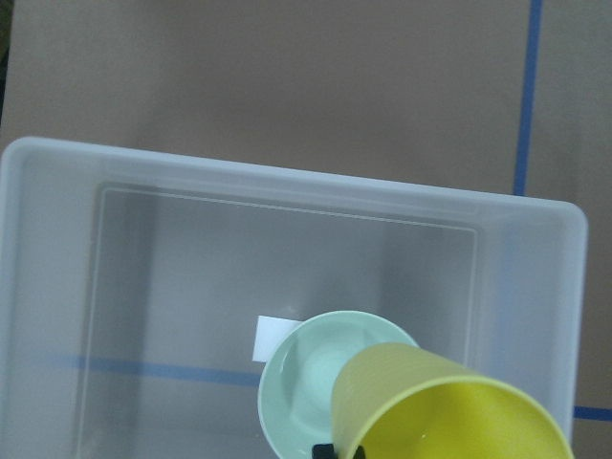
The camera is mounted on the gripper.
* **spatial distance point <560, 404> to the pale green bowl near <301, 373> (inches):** 6.8
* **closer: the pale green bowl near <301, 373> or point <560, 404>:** point <560, 404>
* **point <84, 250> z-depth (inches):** 12.8
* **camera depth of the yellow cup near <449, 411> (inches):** 8.1
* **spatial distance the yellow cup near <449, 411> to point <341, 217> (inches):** 6.7
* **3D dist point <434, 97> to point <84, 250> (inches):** 11.4
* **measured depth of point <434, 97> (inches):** 13.8
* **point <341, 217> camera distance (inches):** 13.5
